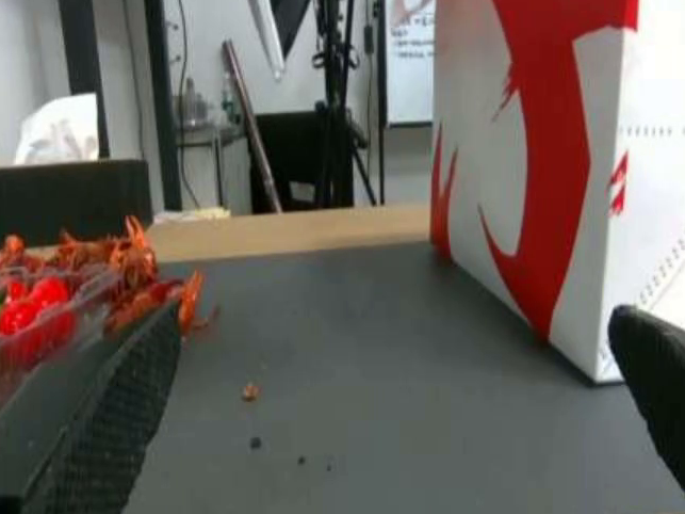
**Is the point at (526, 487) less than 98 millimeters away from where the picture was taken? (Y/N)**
N

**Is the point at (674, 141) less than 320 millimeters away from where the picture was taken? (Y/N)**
Y

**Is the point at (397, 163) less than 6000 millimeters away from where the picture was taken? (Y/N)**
Y

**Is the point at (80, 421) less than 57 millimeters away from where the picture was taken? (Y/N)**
N

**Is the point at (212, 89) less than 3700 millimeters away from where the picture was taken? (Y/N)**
Y

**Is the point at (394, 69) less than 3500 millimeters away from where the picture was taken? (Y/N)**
Y

